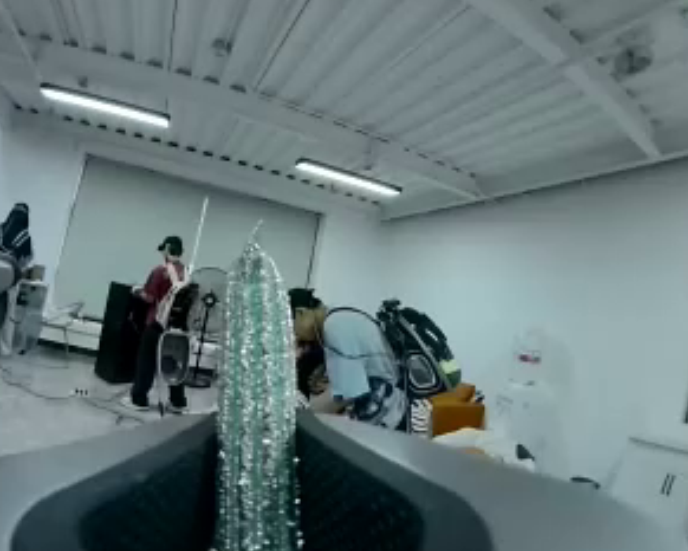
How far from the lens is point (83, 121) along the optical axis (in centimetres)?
354.2

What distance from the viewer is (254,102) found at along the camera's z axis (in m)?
2.755

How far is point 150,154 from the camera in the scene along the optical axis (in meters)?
4.074

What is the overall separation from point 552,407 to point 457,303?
62.42 inches

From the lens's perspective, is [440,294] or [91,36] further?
[440,294]

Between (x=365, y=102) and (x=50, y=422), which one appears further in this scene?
(x=365, y=102)

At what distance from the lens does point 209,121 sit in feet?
10.991

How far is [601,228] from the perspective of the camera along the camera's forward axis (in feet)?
9.510

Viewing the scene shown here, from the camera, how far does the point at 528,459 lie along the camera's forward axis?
2.505m

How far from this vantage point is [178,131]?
363.9 centimetres

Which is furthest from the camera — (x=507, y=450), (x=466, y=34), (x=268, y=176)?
(x=268, y=176)

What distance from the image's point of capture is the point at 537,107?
2.441m

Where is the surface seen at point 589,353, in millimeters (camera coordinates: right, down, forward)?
(2076, 670, 2816)

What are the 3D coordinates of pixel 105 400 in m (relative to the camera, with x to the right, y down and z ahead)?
(-2.072, 1.181, 2.669)

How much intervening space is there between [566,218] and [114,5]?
408.3 cm

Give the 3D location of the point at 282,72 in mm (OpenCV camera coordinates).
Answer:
(-419, -1530, 2402)

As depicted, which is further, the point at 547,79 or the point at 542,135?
the point at 542,135

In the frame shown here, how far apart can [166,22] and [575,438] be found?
442.4 centimetres

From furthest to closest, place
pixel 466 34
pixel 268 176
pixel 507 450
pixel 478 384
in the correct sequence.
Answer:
pixel 268 176 > pixel 478 384 > pixel 507 450 > pixel 466 34

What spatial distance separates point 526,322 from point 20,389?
4664 millimetres

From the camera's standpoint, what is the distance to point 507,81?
2.201 metres

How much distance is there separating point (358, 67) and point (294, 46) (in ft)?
1.554

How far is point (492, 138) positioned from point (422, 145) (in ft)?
2.246
